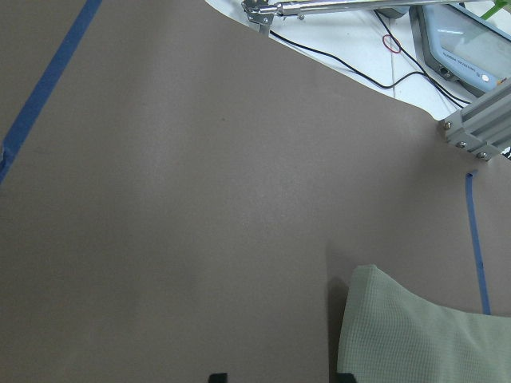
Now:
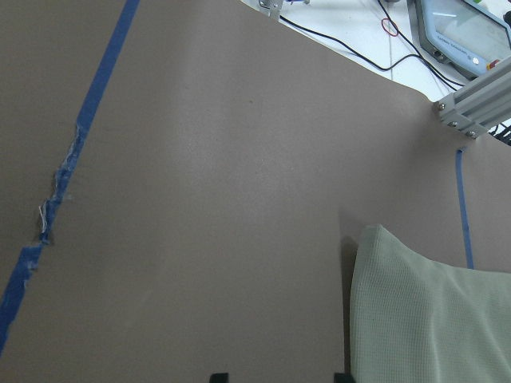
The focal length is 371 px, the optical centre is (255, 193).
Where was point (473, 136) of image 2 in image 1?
[485, 158]
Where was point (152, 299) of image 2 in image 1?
[77, 364]
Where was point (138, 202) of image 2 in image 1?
[71, 240]
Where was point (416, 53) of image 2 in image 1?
[420, 70]
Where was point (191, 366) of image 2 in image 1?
out of view
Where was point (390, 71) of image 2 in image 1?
[392, 89]
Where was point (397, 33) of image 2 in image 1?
[399, 50]
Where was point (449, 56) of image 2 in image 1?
[456, 73]
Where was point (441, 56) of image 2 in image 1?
[448, 73]
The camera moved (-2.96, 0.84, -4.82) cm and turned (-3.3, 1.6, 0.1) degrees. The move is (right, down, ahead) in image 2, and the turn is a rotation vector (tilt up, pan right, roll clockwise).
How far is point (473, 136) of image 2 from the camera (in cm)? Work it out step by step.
In image 1: (485, 158)
Lens distortion: small
Corrected for the turn = (485, 158) rotated by (3.3, -1.6, -0.1) degrees = (472, 137)
Shift in x = 472 − 473 = -1 px, too small to triangulate
Depth by eye ≈ 47.5 cm
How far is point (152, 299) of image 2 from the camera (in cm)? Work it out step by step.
In image 1: (77, 364)
Lens distortion: small
Corrected for the turn = (77, 364) rotated by (3.3, -1.6, -0.1) degrees = (69, 341)
Shift in x = 69 − 152 = -83 px
Pixels from centre = 69 − 255 = -186 px
Depth = (focal length × move right − pixels from centre × move ahead) / shift = (371 × (-2.96) − (-186) × (-4.82)) / (-83) = (-1098.16 − 896.52) / (-83) = -1994.68 / (-83) = 24.0 cm
